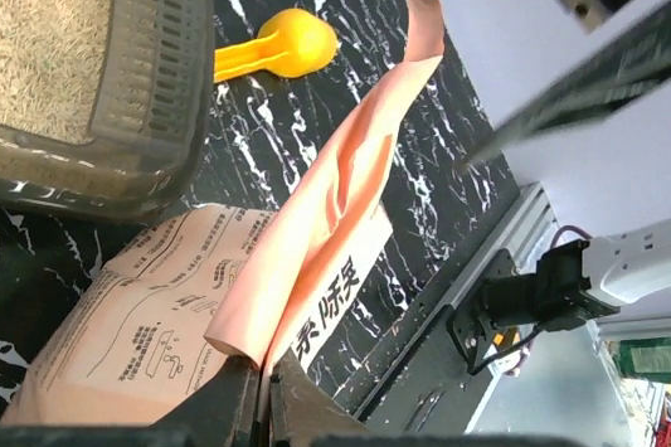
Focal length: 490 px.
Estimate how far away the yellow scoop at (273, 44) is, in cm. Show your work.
True size ≈ 5.1 cm
Endpoints: (272, 17), (276, 73)
Size in pixels = √((276 - 272)² + (73 - 17)²) = 56 px
Distance from the camera = focal length · true size / size in pixels = 490 · 5.1 / 56 = 44.6 cm
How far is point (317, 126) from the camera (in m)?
0.507
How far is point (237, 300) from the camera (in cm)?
11.3
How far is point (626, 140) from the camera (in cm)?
72.6
